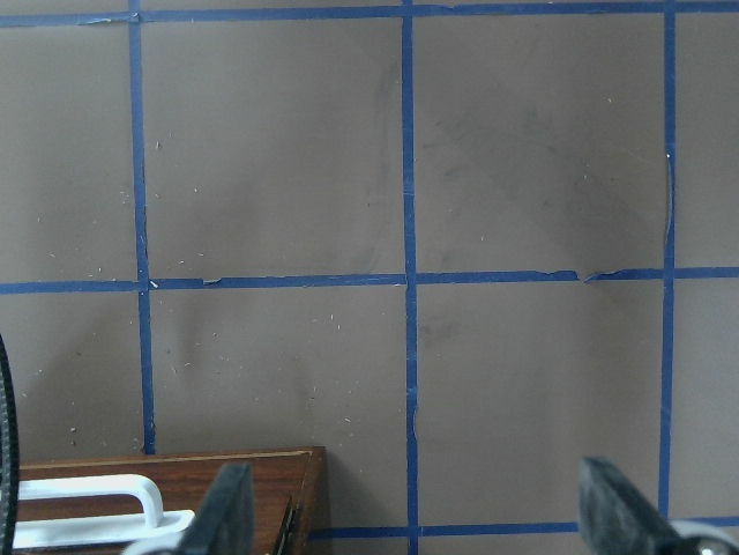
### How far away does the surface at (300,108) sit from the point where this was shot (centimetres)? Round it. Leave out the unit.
48

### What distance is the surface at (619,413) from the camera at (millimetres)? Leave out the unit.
497

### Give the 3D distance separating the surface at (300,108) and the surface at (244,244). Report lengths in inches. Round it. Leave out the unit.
5

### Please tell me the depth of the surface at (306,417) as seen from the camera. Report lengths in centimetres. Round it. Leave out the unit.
50

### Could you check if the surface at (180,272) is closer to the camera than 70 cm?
yep

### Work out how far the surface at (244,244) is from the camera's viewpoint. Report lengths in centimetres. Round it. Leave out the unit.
49

